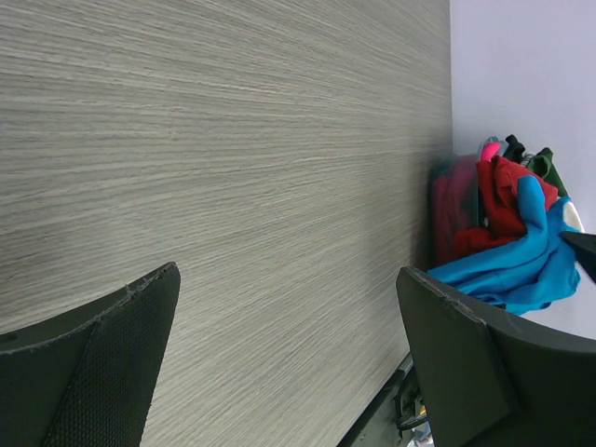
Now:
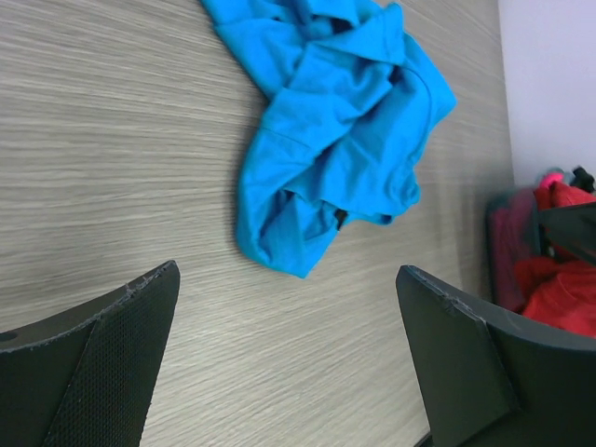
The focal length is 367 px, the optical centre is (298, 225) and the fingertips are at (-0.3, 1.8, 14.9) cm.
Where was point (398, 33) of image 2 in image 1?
out of view
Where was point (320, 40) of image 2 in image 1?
out of view
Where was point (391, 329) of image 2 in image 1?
[345, 306]
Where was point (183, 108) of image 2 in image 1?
[113, 72]
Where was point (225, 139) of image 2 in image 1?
[169, 112]
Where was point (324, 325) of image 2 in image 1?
[281, 315]
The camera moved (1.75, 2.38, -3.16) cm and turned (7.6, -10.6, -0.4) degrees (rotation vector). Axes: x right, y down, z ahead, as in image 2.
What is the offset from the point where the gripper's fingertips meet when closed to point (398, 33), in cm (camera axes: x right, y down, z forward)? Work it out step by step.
In image 1: out of view, so can't triangulate
Depth by eye: about 30.0 cm
Right of the camera = (x - centre x) * depth / focal length = (398 - 298) * 30.0 / 367 = 8.2 cm
Down from the camera = (y - centre y) * depth / focal length = (33 - 225) * 30.0 / 367 = -15.7 cm
From the fingertips = (right, down, depth) - fingertips = (8.2, -15.7, 30.0) - (-0.3, 1.8, 14.9) = (8.5, -17.5, 15.1) cm
Between the fingers? no
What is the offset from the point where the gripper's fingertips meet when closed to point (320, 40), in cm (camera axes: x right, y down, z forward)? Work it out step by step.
In image 1: out of view, so can't triangulate
Depth by eye: about 27.0 cm
Right of the camera = (x - centre x) * depth / focal length = (320 - 298) * 27.0 / 367 = 1.6 cm
Down from the camera = (y - centre y) * depth / focal length = (40 - 225) * 27.0 / 367 = -13.6 cm
From the fingertips = (right, down, depth) - fingertips = (1.6, -13.6, 27.0) - (-0.3, 1.8, 14.9) = (1.9, -15.4, 12.1) cm
Between the fingers? no
